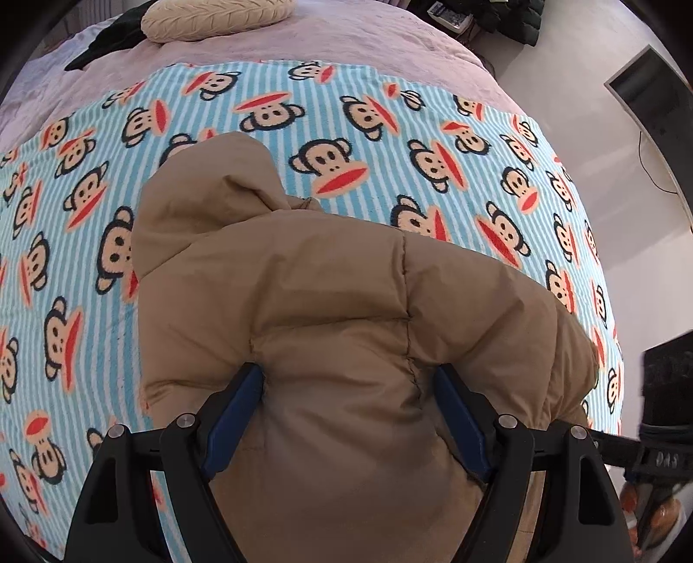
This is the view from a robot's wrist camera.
<question>depth from camera for the spot at (432, 76)
Round it. Reply in plain English.</question>
<answer>The camera's distance to the spot at (432, 76) comes out to 15 inches.</answer>
<question>Which sits in front relative to the camera, the spot at (331, 125) or the spot at (402, 292)? Reply in plain English.</question>
<answer>Weighing the spot at (331, 125) against the spot at (402, 292) for camera distance, the nearer is the spot at (402, 292).</answer>
<question>what's the real distance the spot at (402, 292) to the spot at (491, 245)
Round it. Reply in plain English.</question>
<answer>The real-world distance between the spot at (402, 292) and the spot at (491, 245) is approximately 9 inches.</answer>
<question>Quick one: depth of the spot at (491, 245)? Round it. Reply in plain English.</question>
<answer>The camera sees the spot at (491, 245) at a depth of 11 inches.</answer>
<question>Which has more distance from the camera: the spot at (374, 102) or the spot at (359, 395)? Reply in plain English.</question>
<answer>For the spot at (359, 395) versus the spot at (374, 102), the deeper object is the spot at (374, 102).</answer>
<question>Give the 3D distance separating the spot at (331, 125) and the spot at (473, 113). Round it. Reply in plain English.</question>
<answer>The spot at (331, 125) and the spot at (473, 113) sit about 11 inches from each other.</answer>
